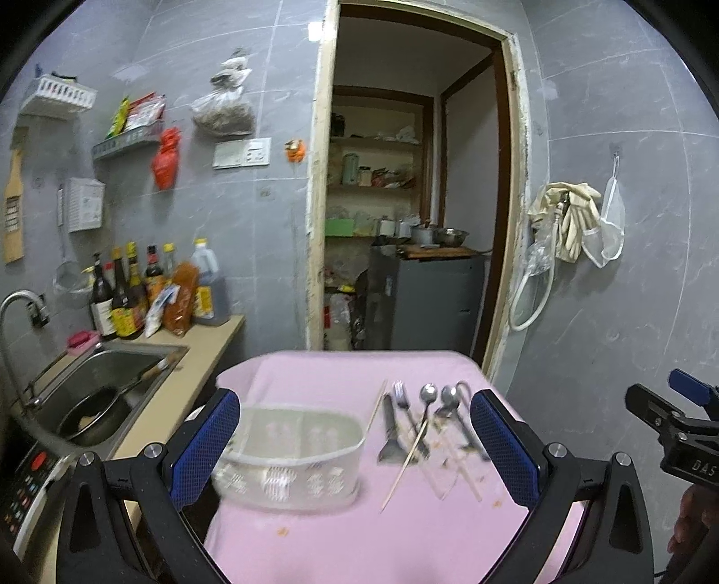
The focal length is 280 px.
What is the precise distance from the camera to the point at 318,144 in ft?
2.284

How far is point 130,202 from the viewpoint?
0.649m

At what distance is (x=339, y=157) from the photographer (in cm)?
185.1

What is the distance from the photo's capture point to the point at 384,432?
0.421 m

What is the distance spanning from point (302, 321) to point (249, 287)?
20.1 cm

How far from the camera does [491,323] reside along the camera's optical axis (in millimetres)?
1032

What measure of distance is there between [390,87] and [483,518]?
240.3 centimetres

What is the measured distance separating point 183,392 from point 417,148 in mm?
2186

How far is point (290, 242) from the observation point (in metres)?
0.787

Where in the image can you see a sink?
(112, 367)

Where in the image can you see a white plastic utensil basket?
(297, 458)

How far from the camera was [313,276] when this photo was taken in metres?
0.839

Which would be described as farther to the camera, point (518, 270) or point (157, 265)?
point (518, 270)

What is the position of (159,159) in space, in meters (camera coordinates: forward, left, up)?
(0.560, 0.569, 0.449)

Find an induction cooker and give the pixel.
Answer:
[27, 485]

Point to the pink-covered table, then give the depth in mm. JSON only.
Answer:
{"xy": [360, 530], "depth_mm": 250}

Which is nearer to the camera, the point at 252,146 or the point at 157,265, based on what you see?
the point at 252,146

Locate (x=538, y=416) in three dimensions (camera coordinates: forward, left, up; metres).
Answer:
(0.855, -0.718, -0.403)

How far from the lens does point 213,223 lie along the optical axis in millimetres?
730

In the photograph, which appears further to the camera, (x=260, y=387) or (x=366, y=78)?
(x=366, y=78)

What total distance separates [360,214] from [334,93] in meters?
1.016

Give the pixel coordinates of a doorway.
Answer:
(405, 225)
